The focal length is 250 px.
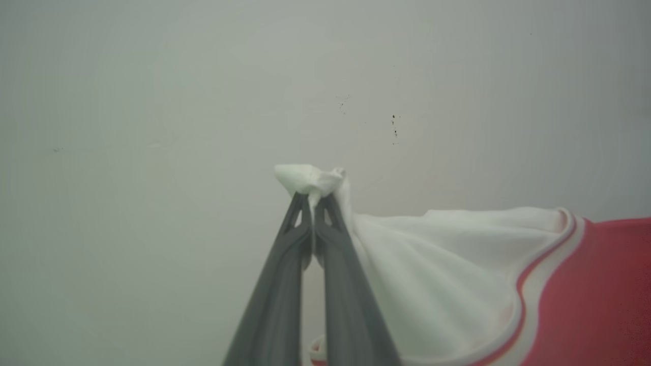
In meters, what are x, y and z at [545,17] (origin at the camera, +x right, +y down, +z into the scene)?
(0.428, -0.303, 0.458)

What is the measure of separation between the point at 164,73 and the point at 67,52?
0.484ft

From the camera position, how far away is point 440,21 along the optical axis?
0.45 meters

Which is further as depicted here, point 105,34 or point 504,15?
point 504,15

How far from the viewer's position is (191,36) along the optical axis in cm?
39.2

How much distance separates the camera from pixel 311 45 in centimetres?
42.0

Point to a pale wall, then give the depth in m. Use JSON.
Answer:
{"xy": [152, 102], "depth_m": 0.388}

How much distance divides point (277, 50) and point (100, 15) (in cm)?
27.8

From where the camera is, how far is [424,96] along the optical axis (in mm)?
446

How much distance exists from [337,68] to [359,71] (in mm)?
38

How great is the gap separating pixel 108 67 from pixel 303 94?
30.3 centimetres

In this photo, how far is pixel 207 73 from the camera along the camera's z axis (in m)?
0.39

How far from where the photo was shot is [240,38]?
40.3cm

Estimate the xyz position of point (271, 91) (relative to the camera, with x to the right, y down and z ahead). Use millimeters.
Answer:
(-85, -134, 407)

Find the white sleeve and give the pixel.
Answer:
[432,265]

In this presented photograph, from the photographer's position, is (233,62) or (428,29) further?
(428,29)

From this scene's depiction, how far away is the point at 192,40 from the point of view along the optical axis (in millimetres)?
392

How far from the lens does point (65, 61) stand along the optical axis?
0.36m
